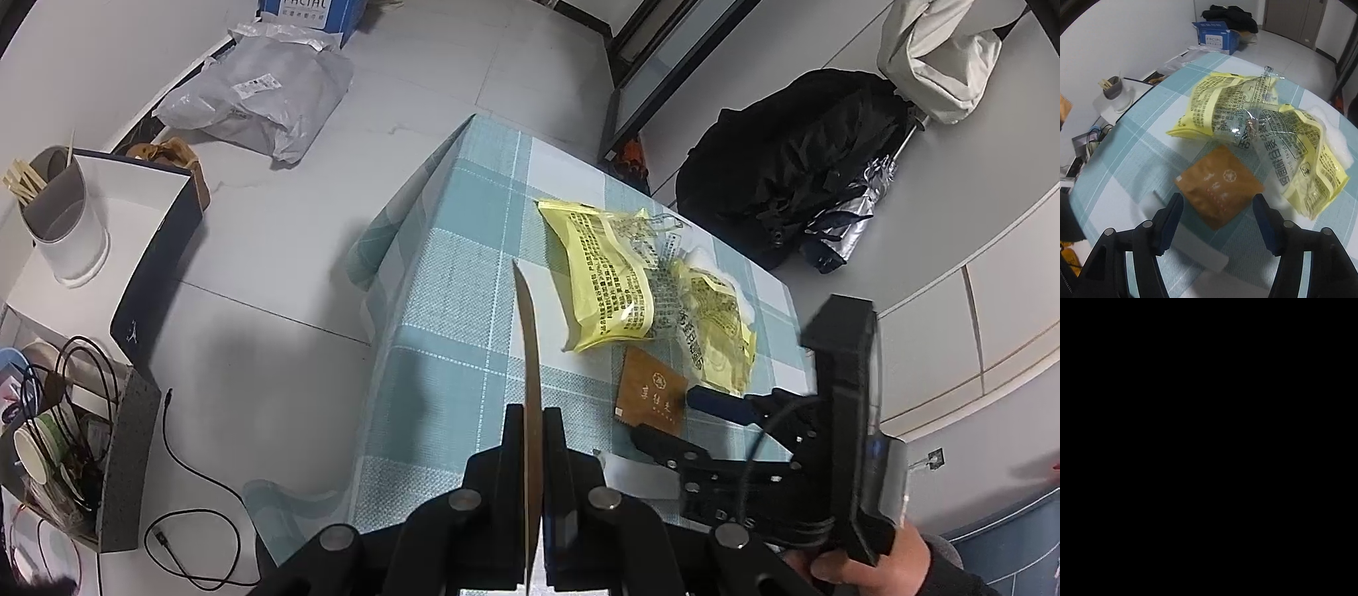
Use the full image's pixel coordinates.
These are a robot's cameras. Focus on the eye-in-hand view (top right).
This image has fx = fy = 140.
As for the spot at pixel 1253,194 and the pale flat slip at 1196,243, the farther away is the spot at pixel 1253,194.
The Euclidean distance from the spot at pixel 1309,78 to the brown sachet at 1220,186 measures 129.3 centimetres.
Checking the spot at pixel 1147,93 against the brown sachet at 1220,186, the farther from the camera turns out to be the spot at pixel 1147,93.
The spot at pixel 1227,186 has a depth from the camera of 12.3 centimetres.
